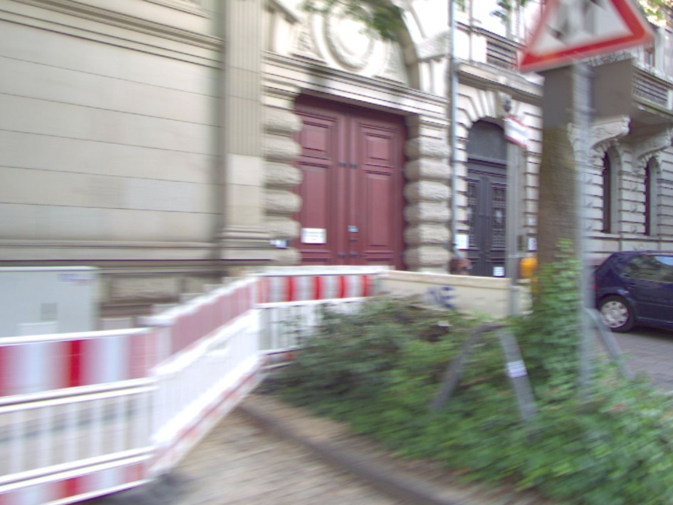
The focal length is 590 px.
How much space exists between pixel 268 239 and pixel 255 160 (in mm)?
1114

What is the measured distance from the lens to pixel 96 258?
289 inches

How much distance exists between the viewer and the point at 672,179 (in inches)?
714

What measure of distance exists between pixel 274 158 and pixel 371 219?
2509 mm

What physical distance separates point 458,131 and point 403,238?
245cm

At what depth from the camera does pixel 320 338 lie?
544 centimetres

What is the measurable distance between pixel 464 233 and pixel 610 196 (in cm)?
702

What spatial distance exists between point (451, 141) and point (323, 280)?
6.36 m

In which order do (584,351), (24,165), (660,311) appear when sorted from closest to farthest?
(24,165) < (584,351) < (660,311)

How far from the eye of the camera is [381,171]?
10943 millimetres

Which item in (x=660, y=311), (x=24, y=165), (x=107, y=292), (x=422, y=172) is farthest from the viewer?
(x=422, y=172)

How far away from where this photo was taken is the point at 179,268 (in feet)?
26.5

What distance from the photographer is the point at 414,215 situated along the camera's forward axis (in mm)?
11137

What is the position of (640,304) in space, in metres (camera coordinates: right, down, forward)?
(5.10, 0.84, 9.88)

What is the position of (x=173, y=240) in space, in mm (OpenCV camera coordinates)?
(-2171, -156, 7934)

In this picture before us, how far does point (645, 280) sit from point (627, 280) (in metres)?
0.31

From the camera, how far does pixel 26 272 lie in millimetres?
6392

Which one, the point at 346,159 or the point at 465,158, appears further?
the point at 465,158

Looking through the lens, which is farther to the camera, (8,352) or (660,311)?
(660,311)

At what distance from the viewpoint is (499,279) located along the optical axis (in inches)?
222

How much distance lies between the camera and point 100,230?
24.5 ft

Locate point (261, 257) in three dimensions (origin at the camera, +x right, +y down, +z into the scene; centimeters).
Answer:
(-108, 7, 856)

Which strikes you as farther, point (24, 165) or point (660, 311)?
point (660, 311)
